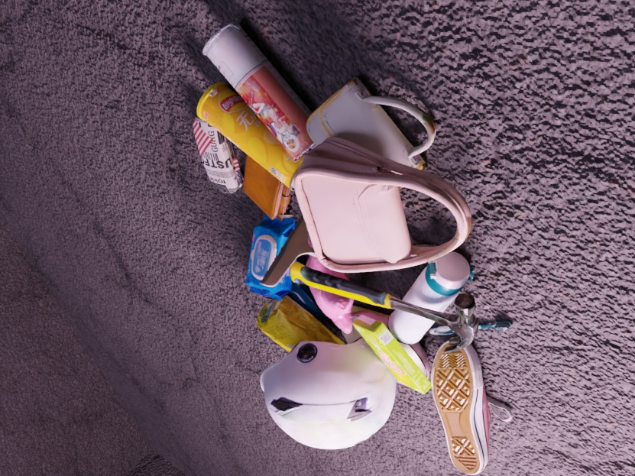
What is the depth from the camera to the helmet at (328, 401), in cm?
129.8
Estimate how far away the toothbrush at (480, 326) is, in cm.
113.6
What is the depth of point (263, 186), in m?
1.24
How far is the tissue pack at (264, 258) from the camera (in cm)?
132.2
